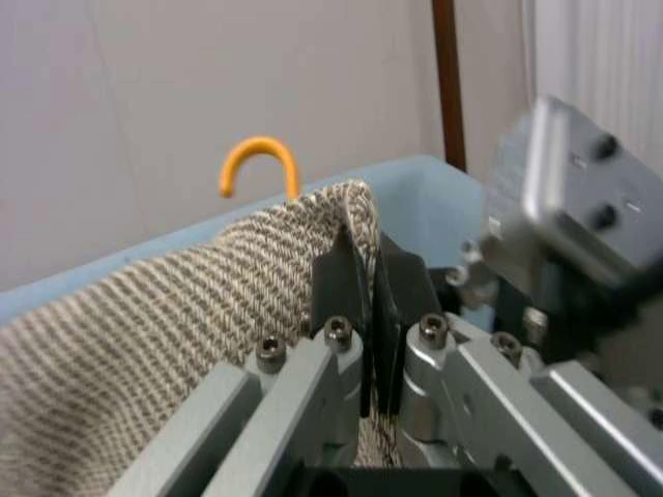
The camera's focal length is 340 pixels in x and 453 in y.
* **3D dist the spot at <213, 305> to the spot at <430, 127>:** 33 inches
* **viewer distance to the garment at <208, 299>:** 6 inches
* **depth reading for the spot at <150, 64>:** 24 inches
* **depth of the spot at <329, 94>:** 30 inches
